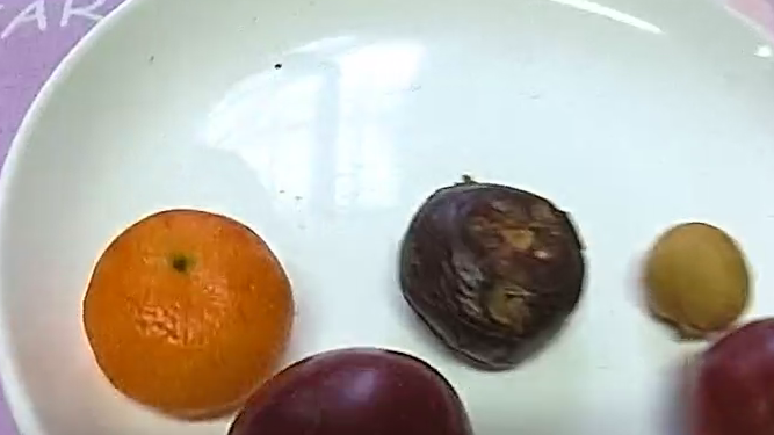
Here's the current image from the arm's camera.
Operator: With the camera turned upside down around its lens axis, which side of the red fruit seen at (772,393) would the mandarin seen at (185,299) be on, left or right?
1. left
2. right
Robot: 2.
Operator: With x increasing to the right across the image, is the x-coordinate of the mandarin seen at (185,299) less than that of the red fruit seen at (772,393)?
1. no
2. yes
Robot: 2.
Operator: Suppose you tipped the photo onto its side so its top edge faced right. Which of the small yellow fruit seen at (694,262) or the red fruit seen at (772,393) would sit nearer the left edge?
1. the small yellow fruit
2. the red fruit
Robot: 2.
